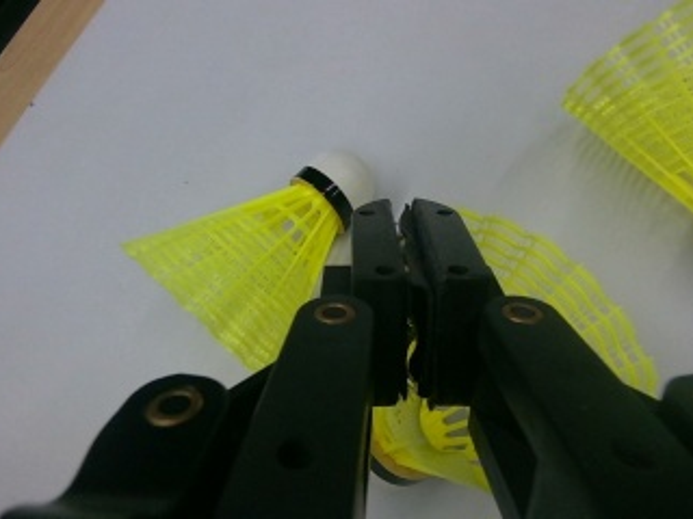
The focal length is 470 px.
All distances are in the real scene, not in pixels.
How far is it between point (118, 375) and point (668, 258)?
20.4 cm

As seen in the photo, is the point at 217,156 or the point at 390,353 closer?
the point at 390,353

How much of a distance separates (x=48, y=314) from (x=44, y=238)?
40mm

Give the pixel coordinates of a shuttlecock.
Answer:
[548,293]

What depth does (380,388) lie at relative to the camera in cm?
8.6

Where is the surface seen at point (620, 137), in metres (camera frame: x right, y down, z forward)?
(0.076, -0.034, 0.125)

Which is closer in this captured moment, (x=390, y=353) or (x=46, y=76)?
(x=390, y=353)

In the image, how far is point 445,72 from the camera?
0.183m

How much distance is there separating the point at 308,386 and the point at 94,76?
10.18 inches

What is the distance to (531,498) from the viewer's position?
0.194ft

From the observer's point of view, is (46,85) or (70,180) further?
(46,85)

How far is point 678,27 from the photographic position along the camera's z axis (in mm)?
102

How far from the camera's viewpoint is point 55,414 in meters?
0.198

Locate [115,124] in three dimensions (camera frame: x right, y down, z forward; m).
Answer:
(-0.115, -0.068, 0.238)

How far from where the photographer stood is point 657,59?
0.350 feet

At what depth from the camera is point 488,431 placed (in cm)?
7.6

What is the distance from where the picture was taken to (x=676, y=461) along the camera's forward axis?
4.8 centimetres

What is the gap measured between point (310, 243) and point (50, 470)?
0.144 meters
